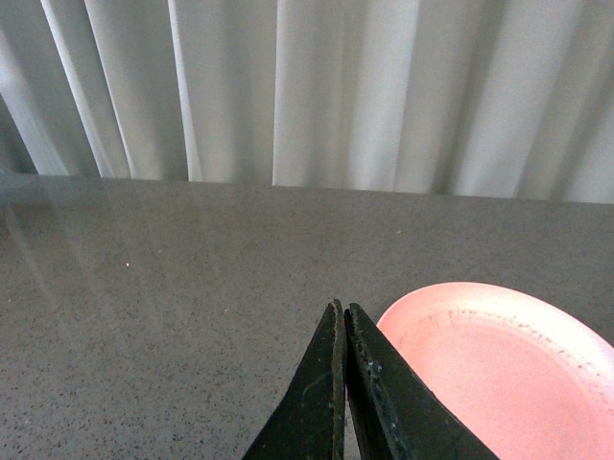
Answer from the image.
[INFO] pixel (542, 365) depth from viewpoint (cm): 35.2
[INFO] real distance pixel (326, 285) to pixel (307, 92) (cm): 29.4
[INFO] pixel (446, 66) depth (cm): 52.6
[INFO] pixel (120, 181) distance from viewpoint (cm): 70.6
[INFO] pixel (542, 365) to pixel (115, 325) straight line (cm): 42.7
